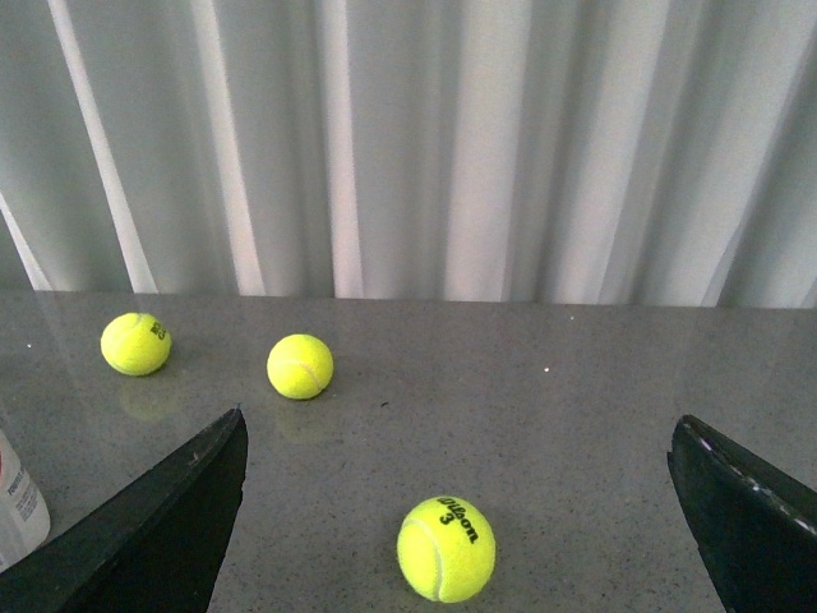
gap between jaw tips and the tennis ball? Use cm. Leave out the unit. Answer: 25.8
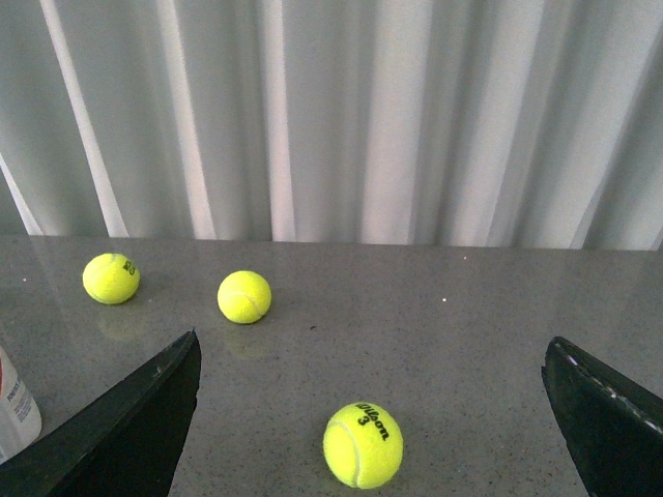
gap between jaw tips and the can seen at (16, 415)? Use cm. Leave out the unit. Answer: 39.6
